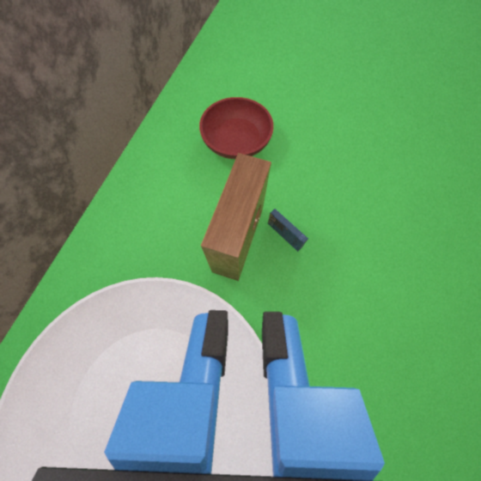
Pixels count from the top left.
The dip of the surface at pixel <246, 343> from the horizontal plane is 36°.
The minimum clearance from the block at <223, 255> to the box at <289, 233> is 1.2cm.
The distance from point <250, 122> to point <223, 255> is 25.6cm.
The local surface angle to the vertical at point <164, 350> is 90°.
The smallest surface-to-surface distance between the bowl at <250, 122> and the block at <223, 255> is 5.4cm.
